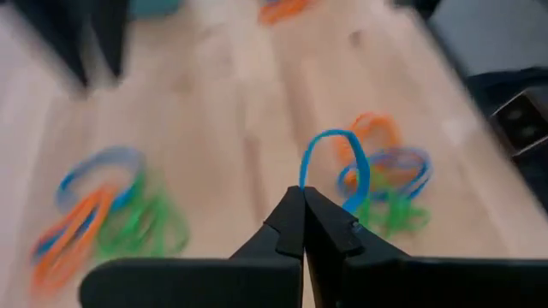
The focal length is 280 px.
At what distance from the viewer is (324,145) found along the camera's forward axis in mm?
255

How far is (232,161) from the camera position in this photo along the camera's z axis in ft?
0.809

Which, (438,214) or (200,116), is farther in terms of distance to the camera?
(200,116)

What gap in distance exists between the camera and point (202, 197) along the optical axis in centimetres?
23.1

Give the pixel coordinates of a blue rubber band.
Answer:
(332,160)

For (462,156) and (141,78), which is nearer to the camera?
(462,156)

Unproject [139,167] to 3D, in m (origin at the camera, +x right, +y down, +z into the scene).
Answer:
(-0.120, 0.009, 0.243)

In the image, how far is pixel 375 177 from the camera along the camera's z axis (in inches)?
9.34

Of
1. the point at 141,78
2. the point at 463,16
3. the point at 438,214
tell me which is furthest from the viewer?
the point at 463,16

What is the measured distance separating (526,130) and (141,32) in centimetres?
40.0

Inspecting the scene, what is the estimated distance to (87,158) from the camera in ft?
0.810

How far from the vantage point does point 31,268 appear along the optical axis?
203mm

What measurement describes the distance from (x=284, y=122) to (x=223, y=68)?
0.097 m

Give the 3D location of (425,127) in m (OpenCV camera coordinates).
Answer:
(0.143, -0.028, 0.265)

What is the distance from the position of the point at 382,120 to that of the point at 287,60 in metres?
0.121

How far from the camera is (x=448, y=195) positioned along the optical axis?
23.2 centimetres

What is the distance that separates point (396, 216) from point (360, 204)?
29mm

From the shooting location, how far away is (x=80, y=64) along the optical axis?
14.9cm
